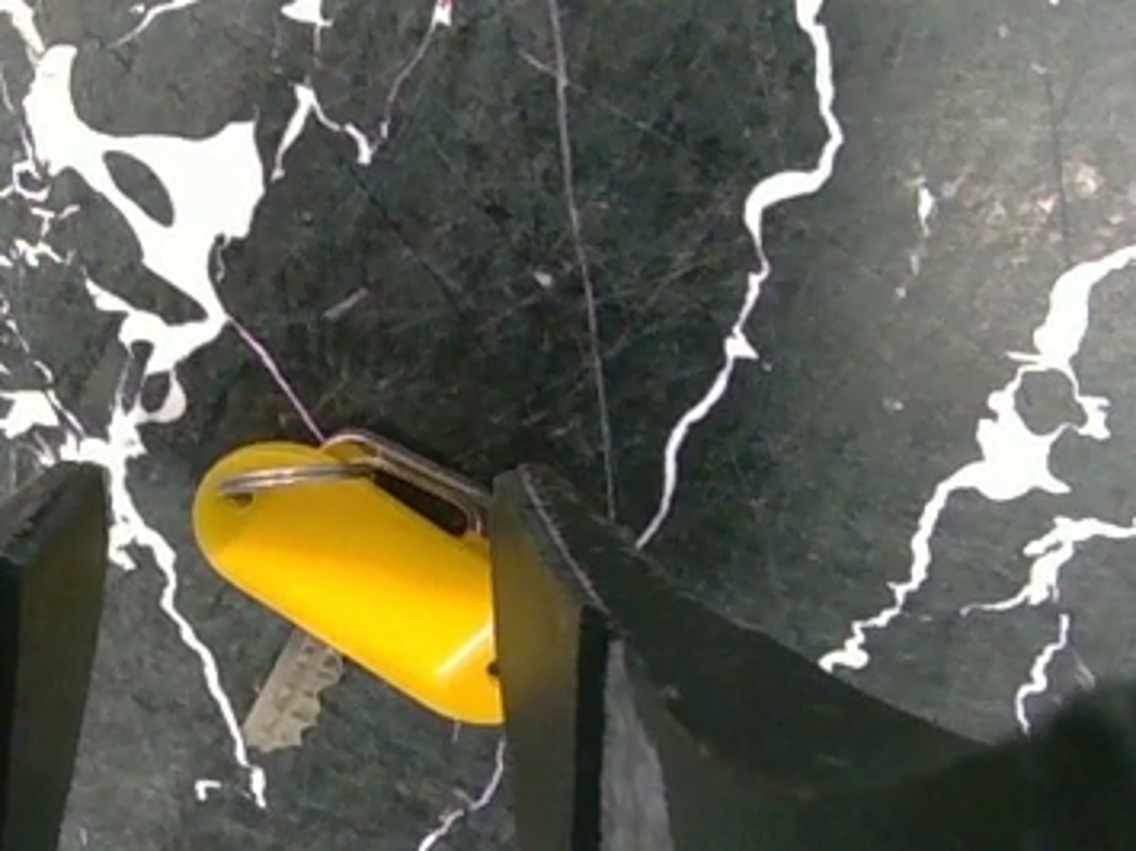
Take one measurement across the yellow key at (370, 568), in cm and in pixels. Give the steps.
True size ≈ 2.5 cm
Edges: (326, 642), (433, 464)
Apparent size = sqrt((433 - 326)^2 + (642 - 464)^2) = 208 px
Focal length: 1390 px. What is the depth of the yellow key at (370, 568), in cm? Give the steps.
Distance from the camera = focal length * true size / apparent size = 1390 * 2.5 / 208 = 16.7 cm
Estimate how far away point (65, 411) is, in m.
0.166
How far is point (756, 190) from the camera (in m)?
0.132
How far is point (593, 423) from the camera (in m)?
0.148
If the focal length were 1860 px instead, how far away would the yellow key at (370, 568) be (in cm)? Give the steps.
Distance from the camera = focal length * true size / apparent size = 1860 * 2.5 / 208 = 22.4 cm
